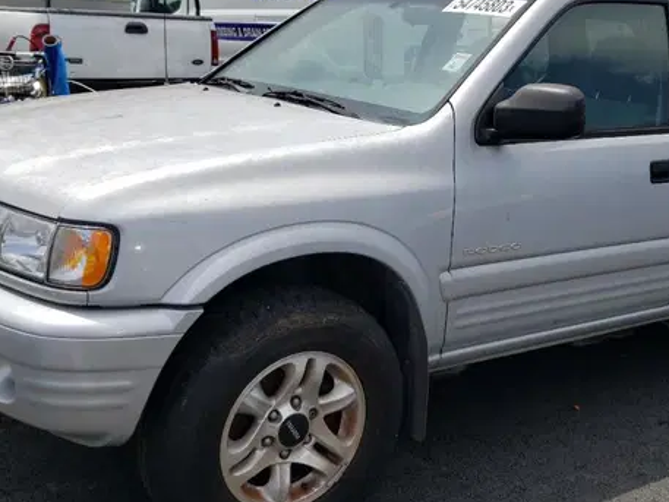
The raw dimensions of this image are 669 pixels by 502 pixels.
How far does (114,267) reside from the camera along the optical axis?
9.13ft

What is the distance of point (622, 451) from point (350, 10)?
208 cm

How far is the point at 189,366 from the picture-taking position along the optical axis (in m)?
2.92

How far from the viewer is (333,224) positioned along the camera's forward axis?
3.11 metres

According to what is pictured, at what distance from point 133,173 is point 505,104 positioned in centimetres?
122

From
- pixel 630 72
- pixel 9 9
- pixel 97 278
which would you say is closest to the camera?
pixel 97 278

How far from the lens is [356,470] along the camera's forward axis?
3.25m

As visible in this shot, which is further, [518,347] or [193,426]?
[518,347]

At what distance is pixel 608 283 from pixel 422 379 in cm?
98

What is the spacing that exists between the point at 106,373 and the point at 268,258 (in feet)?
1.78

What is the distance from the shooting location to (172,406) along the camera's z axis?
291 cm

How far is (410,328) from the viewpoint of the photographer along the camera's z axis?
334 cm

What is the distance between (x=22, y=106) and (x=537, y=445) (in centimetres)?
233

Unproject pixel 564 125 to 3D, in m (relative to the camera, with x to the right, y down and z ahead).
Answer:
(0.74, -0.41, 3.33)

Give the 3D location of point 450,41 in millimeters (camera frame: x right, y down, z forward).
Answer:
(419, -760, 3763)

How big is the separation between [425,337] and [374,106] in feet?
2.70

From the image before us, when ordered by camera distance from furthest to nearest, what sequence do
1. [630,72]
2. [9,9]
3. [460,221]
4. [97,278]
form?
[9,9] > [630,72] > [460,221] > [97,278]

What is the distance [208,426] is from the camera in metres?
2.92

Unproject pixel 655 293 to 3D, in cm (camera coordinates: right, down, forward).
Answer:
(128, 17, 414)

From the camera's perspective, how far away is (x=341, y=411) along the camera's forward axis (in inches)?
127

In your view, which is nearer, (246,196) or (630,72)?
(246,196)

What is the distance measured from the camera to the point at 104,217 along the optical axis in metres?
2.77

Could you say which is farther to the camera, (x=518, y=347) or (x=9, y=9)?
(x=9, y=9)
